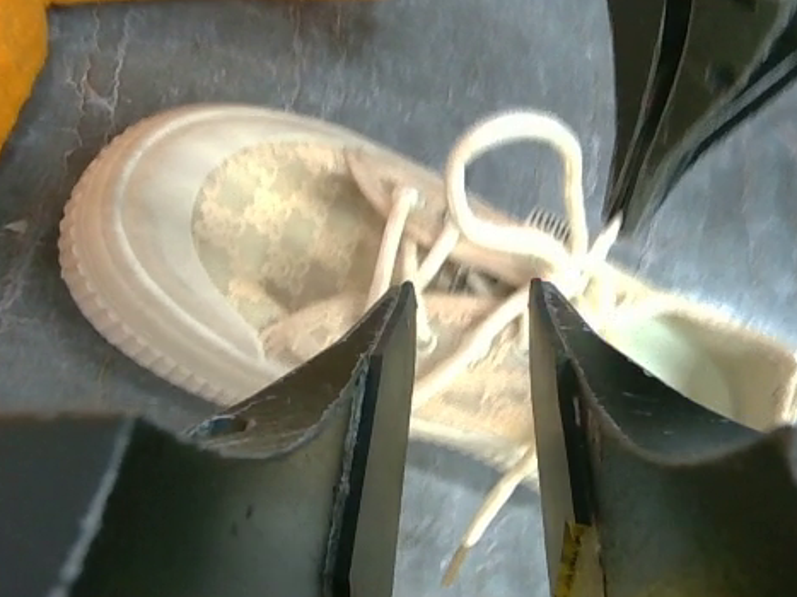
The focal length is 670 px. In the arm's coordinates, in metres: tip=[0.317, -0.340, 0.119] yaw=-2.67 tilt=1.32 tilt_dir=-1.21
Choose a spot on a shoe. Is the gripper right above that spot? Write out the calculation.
Shoe: pixel (181, 231)
Spot straight below the gripper: (351, 381)
Error right in the image ≈ -0.064 m
Error up in the image ≈ 0.027 m
Image right, in the arm's axes = (cos(yaw), sin(yaw)) = (cos(-2.67), sin(-2.67)) = (-0.891, -0.454)
Image up, in the arm's axes = (-sin(yaw), cos(yaw)) = (0.454, -0.891)
Move = error right * image right + error up * image up = -0.064 * (-0.891, -0.454) + 0.027 * (0.454, -0.891) = (0.069, 0.005) m
Goal = tip + move = (0.317, -0.340) + (0.069, 0.005) = (0.386, -0.335) m
Length of the move = sqrt(0.069^2 + 0.005^2) = 0.069 m
Lined up (within 0.02 m)? 0.069 >= 0.02, so no
